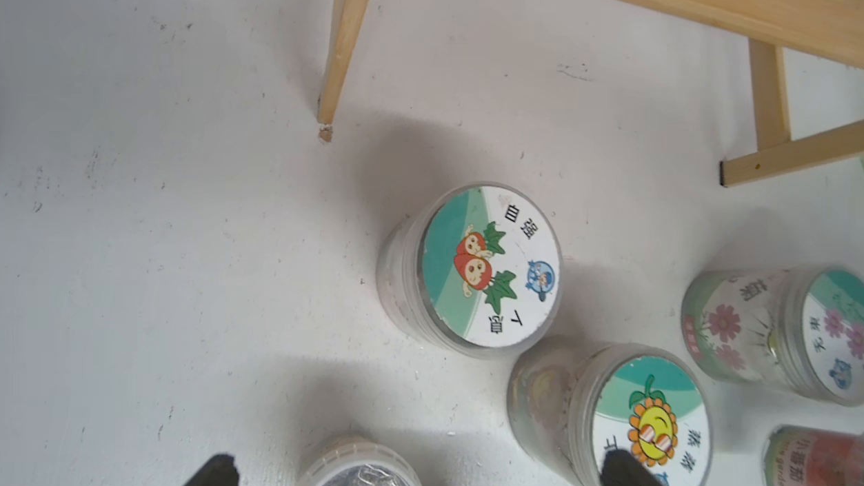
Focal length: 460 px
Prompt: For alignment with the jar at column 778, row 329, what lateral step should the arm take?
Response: right by 0.237 m

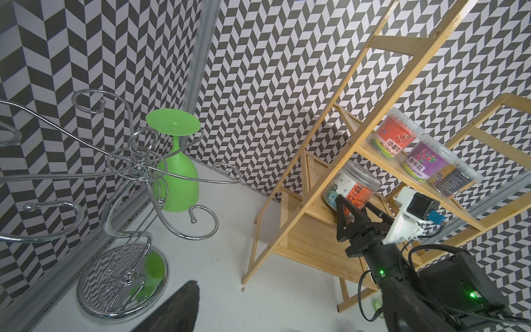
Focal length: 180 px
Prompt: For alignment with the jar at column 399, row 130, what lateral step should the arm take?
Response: right by 0.190 m

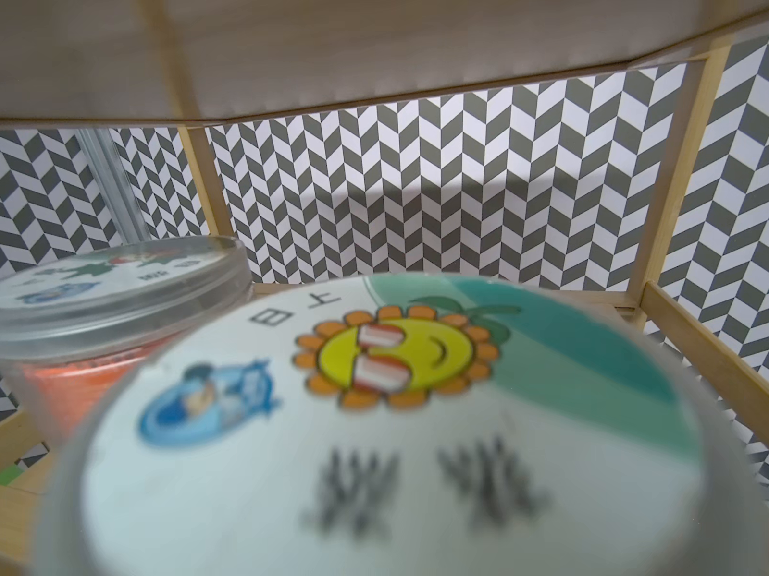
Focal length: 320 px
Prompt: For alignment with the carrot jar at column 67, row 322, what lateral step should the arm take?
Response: left by 0.086 m

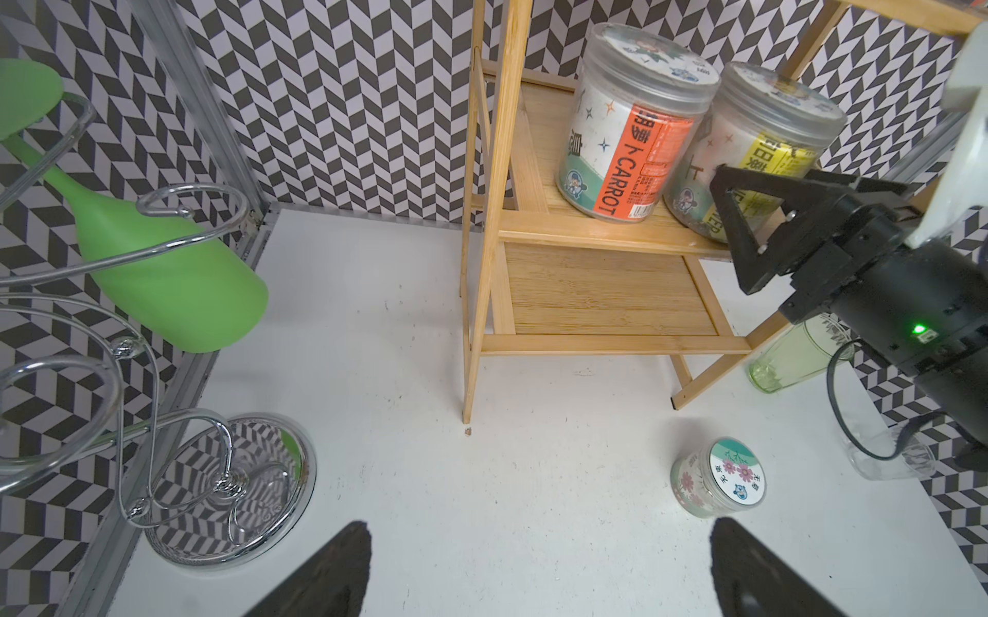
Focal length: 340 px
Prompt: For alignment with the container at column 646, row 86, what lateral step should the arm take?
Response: right by 0.066 m

